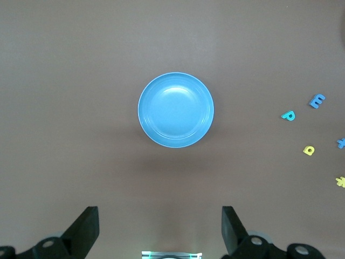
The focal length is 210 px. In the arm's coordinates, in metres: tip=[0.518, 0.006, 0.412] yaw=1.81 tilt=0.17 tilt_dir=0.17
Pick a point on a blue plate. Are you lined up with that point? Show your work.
Blue plate: at (175, 110)
Spot straight below the gripper: (172, 115)
Gap right in the picture ≈ 0.010 m
Gap up in the picture ≈ 0.013 m
Picture right, in the arm's axes = (cos(yaw), sin(yaw)) = (cos(1.81), sin(1.81)) = (-0.237, 0.972)
Picture up, in the arm's axes = (-sin(yaw), cos(yaw)) = (-0.972, -0.237)
Move = gap right · picture right + gap up · picture up = 0.010 · (-0.237, 0.972) + 0.013 · (-0.972, -0.237) = (-0.015, 0.007) m
New position = tip + move = (0.518, 0.006) + (-0.015, 0.007) = (0.503, 0.013) m
Length of the move = √((-0.015)² + 0.007²) = 0.017 m
Lined up (within 0.02 m)? 0.017 < 0.02, so yes
